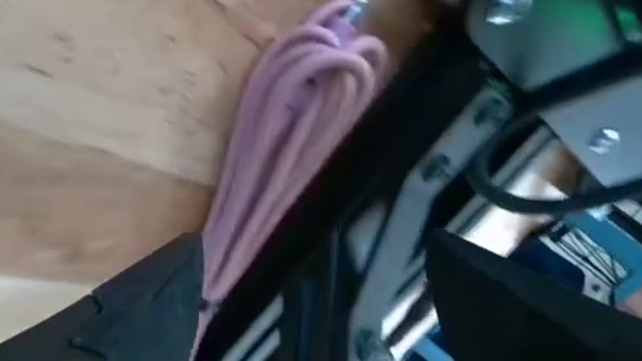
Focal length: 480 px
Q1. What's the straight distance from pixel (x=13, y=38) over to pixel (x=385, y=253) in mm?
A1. 123 millimeters

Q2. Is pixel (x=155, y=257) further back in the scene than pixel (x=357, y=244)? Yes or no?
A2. no

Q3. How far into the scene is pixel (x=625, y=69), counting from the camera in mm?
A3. 132 millimeters

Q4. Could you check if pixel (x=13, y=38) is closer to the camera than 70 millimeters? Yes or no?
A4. no

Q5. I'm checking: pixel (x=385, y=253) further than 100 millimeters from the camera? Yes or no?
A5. yes

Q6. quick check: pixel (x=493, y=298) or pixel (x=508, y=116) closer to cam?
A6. pixel (x=493, y=298)

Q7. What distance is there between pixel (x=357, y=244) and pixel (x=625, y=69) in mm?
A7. 90 millimeters

